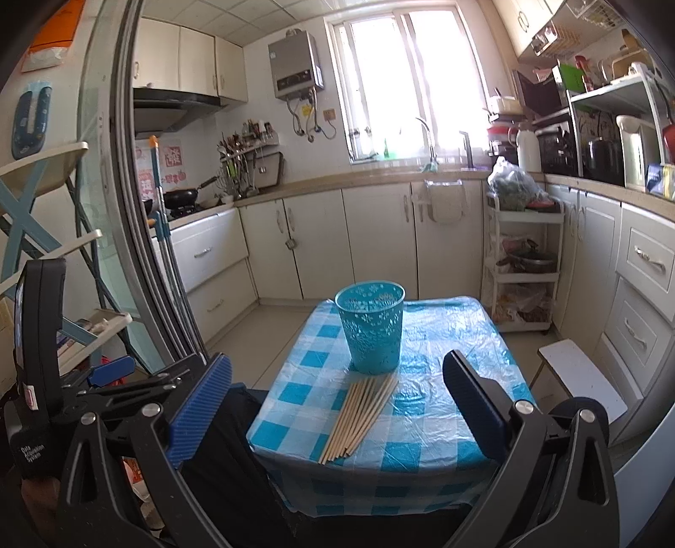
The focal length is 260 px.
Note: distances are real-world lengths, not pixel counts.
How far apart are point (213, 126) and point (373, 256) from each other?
1.781 meters

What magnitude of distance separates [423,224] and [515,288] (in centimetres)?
57.9

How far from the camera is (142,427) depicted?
54 mm

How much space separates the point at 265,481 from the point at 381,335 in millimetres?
330

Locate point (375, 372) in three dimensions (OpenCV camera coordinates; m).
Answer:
(0.076, 0.181, 0.497)

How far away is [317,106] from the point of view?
1622 millimetres

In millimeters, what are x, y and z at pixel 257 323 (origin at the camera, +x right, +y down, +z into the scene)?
(-526, 272, 1631)

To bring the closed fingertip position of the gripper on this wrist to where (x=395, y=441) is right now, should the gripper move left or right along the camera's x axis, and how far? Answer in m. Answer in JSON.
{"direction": "right", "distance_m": 0.088}

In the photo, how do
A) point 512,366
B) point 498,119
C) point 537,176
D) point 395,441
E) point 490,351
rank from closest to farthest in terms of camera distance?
point 395,441 → point 512,366 → point 490,351 → point 537,176 → point 498,119

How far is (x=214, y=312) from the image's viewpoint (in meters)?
1.421

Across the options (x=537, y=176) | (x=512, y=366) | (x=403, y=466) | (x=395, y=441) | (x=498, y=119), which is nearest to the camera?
(x=403, y=466)

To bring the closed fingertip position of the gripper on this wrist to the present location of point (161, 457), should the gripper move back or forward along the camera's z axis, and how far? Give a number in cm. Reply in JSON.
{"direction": "back", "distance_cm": 8.4}

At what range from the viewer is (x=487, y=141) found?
4.585ft

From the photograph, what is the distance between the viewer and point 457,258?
4.150ft

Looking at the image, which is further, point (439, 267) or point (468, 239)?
point (439, 267)

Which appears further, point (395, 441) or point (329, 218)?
point (329, 218)

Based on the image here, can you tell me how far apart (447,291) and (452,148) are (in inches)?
40.13

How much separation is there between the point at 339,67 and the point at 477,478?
7.495 feet

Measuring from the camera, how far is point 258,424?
403 mm

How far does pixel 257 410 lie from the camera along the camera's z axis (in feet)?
1.478

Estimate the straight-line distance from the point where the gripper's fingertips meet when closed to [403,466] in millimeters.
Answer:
297

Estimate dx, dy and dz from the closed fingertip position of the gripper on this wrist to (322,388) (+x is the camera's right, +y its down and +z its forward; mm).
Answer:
(-30, 174, 355)

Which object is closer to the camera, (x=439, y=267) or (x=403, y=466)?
(x=403, y=466)

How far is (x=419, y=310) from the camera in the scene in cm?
69.4

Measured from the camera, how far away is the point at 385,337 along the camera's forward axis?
1.516ft

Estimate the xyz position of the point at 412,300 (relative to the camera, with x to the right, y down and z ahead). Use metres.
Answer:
(0.436, 0.104, 1.464)

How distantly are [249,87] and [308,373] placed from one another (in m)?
2.281
